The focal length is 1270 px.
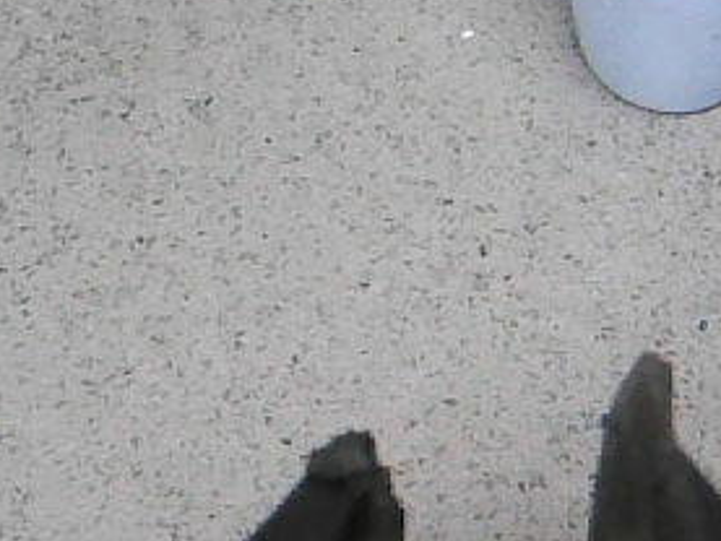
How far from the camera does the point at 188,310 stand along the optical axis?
0.34 m

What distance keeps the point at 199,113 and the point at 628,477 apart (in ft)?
0.89

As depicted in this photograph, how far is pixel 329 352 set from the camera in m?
0.33

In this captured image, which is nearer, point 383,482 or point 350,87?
point 383,482

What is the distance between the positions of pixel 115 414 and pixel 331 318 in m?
0.06

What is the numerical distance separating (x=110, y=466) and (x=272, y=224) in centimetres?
7.6

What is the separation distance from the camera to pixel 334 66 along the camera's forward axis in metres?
0.38

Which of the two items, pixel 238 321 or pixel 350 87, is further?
pixel 350 87

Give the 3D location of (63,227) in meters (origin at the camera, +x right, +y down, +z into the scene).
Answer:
(-0.078, -0.012, 0.354)

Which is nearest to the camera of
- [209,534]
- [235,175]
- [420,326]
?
[209,534]

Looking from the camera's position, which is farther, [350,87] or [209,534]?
[350,87]

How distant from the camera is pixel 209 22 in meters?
0.39

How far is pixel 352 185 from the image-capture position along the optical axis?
1.171ft

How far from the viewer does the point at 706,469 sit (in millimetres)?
313

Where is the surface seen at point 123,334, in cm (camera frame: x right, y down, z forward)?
(-6.0, 1.6, 33.9)

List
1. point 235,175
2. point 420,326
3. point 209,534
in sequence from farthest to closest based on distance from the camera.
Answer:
point 235,175
point 420,326
point 209,534

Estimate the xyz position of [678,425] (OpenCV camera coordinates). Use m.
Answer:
(0.080, 0.040, 0.319)

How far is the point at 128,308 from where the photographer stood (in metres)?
0.34

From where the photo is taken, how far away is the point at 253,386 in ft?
1.08

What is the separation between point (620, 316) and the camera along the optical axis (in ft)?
1.09

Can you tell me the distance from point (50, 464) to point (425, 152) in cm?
12.8

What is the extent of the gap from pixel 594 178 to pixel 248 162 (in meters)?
0.10

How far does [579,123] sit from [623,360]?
7.5cm
